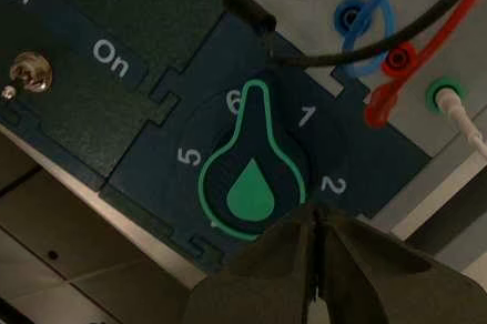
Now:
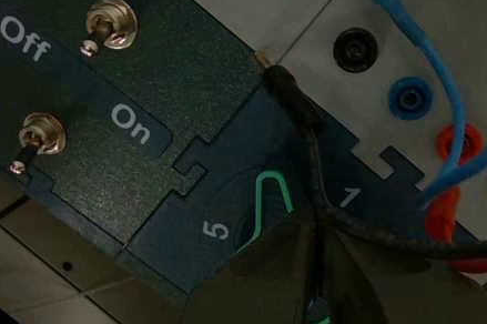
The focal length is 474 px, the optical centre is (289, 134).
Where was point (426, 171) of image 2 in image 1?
[371, 86]
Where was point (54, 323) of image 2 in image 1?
[41, 312]
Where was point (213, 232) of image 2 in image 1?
[187, 158]
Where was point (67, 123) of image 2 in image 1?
[53, 63]
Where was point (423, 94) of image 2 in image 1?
[361, 12]
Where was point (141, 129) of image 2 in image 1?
[120, 62]
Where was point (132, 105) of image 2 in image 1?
[112, 40]
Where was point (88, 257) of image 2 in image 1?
[73, 247]
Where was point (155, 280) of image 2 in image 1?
[136, 211]
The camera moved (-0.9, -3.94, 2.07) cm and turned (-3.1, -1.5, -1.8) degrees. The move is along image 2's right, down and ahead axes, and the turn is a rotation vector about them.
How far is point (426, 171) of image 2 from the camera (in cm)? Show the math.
Match in image 1: (371, 86)
Lens distortion: small
Corrected for the turn = (371, 86) rotated by (3.1, 1.5, 1.8) degrees = (386, 62)
Shift in y = 62 - 171 = -109 px
Pixels from centre = 62 - 134 = -72 px
Depth = (focal length × move down - pixels from centre × move ahead) / shift = (474 × (-3.94) - (-72) × 2.07) / (-109) = (-1867.56 - (-149.04)) / (-109) = -1718.52 / (-109) = 15.8 cm
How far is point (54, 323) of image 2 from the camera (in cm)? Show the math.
Match in image 1: (41, 312)
Lens distortion: small
Corrected for the turn = (41, 312) rotated by (3.1, 1.5, 1.8) degrees = (56, 274)
Shift in y = 274 - 323 = -49 px
Pixels from centre = 274 - 134 = 140 px
Depth = (focal length × move down - pixels from centre × move ahead) / shift = (474 × (-3.94) - 140 × 2.07) / (-49) = (-1867.56 - 289.8) / (-49) = -2157.36 / (-49) = 44.0 cm
